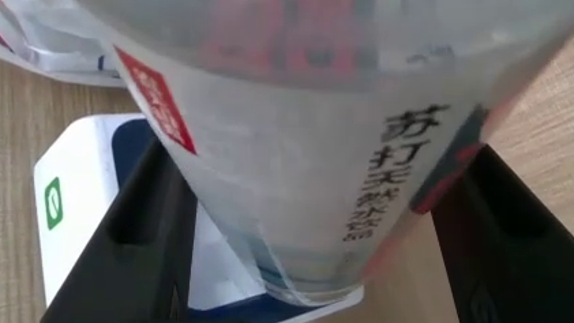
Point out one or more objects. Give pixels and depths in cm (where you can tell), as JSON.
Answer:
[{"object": "bottle", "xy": [323, 63]}, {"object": "scanner", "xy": [90, 199], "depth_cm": 16.2}]

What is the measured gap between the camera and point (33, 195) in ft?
0.625

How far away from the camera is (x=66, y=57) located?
19.0 centimetres

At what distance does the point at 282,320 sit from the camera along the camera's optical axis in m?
0.172

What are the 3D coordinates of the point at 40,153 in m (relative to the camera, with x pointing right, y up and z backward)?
(-0.115, 0.004, -0.200)

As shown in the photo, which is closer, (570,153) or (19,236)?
(19,236)

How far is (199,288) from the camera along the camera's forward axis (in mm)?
160

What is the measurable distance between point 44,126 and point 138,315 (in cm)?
17.0

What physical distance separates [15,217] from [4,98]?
5.8 cm

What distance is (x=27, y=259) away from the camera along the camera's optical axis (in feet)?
0.590

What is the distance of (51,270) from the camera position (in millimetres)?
174

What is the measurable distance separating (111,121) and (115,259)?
0.103 m

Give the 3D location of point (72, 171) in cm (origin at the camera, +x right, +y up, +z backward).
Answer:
(-8.5, -0.4, -17.1)

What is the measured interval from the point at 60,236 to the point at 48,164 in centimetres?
3.3

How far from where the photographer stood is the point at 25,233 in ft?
0.600

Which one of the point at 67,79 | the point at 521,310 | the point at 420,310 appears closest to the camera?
the point at 521,310

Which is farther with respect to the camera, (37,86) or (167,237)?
(37,86)

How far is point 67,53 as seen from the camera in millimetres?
188
